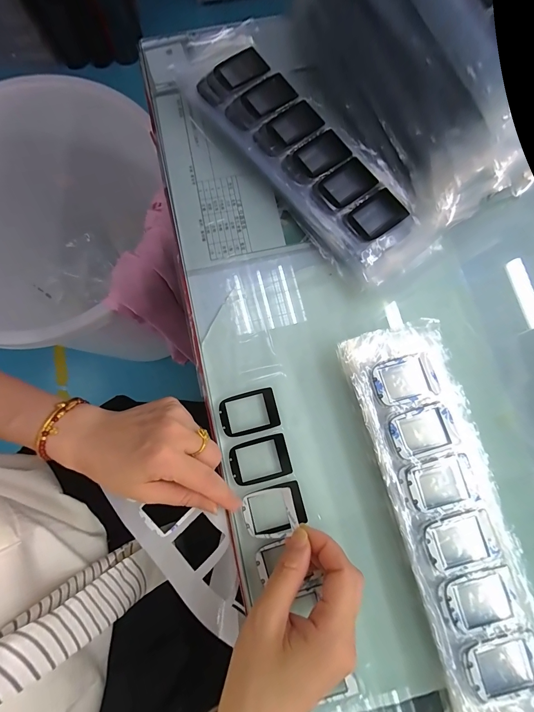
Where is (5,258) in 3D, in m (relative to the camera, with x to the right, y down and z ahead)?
(-0.656, -0.243, 0.786)

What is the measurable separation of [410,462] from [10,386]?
1.157ft

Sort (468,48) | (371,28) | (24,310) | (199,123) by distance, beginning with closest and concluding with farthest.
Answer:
(468,48)
(371,28)
(199,123)
(24,310)

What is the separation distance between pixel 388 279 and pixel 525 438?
0.650 feet

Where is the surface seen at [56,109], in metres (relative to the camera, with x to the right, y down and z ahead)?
(-0.409, -0.479, 0.610)

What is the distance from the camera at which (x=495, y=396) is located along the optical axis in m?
0.312

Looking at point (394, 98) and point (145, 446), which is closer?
point (145, 446)

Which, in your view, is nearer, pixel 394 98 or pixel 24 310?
pixel 394 98

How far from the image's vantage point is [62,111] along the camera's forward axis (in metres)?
0.615

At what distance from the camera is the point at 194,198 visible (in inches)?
12.89

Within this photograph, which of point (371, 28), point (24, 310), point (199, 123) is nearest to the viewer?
point (371, 28)

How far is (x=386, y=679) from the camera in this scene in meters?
0.253

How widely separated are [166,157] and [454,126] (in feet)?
0.900

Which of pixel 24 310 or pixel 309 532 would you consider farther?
pixel 24 310

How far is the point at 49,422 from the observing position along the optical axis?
0.249 m

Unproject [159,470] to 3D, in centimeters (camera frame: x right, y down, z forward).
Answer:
(-7.7, 8.2, 22.4)

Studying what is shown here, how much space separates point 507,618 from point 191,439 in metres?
0.263

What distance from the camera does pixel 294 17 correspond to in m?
0.361

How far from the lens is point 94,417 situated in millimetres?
261

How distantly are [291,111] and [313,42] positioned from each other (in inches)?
4.68

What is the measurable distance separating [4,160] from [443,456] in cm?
97.5

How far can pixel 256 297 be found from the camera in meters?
0.310

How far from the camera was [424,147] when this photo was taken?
26.4cm
